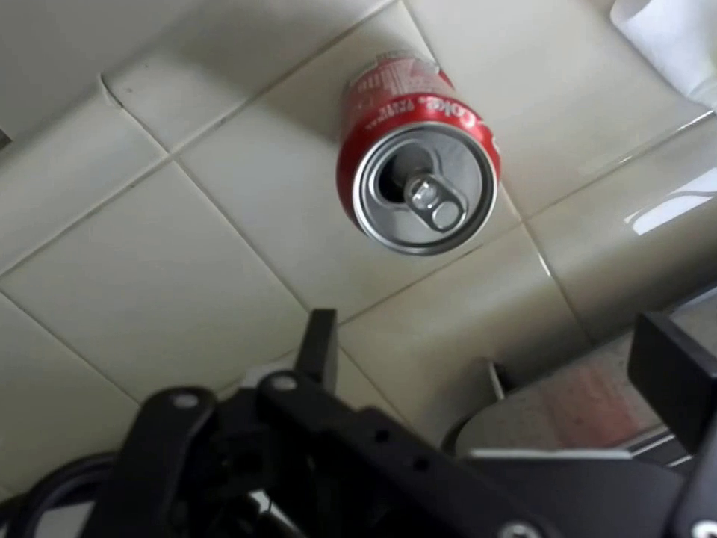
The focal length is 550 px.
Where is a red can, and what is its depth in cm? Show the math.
Position in the image: (417, 161)
Opposite edges: (345, 211), (471, 109)
Span in the image = √((471 - 345)² + (211 - 109)²) = 162 px
Real span ≈ 5.9 cm
Distance = focal length × real span / span in the image = 550 × 5.9 / 162 = 20.0 cm
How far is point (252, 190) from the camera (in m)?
0.325
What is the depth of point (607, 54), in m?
0.300
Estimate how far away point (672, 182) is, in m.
0.343
